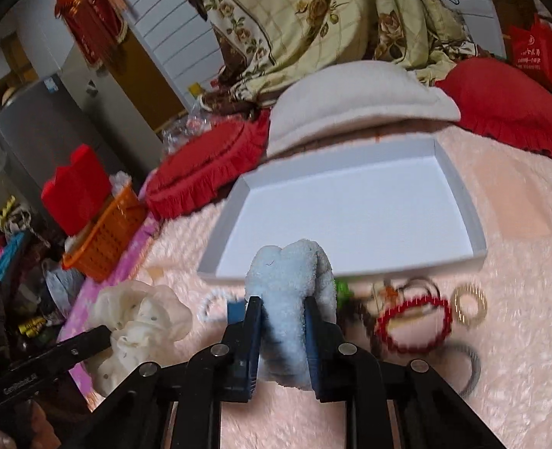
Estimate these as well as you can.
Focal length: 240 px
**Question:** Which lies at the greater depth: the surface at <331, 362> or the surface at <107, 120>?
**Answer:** the surface at <107, 120>

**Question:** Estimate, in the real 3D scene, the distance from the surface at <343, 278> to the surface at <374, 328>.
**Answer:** 5.6 centimetres

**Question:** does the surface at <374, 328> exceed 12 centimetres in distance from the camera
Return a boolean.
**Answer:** true

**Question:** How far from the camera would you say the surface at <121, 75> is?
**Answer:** 103.0 centimetres

